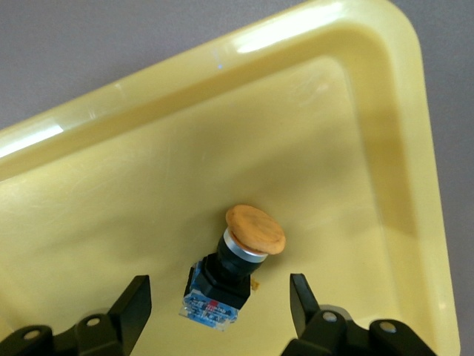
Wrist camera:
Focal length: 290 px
The distance separating the orange-yellow cap at 255,229 from the fingertips is 3.7 cm.
